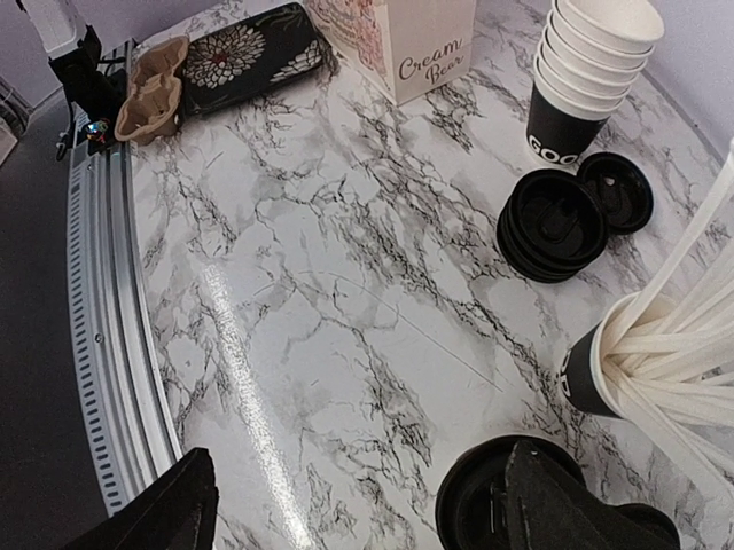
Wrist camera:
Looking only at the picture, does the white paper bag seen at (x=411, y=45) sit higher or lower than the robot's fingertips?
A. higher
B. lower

A

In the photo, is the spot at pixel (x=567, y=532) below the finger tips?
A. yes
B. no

A

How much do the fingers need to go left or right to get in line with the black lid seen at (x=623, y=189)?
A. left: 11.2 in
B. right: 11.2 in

B

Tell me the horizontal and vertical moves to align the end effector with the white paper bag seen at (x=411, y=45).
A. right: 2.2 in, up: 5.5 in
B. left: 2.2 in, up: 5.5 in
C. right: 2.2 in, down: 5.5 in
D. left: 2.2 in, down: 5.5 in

A

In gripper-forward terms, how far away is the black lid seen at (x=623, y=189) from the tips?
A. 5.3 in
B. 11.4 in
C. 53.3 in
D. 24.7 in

B

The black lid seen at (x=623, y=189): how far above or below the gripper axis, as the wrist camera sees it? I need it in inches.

Up: 0.5 in.

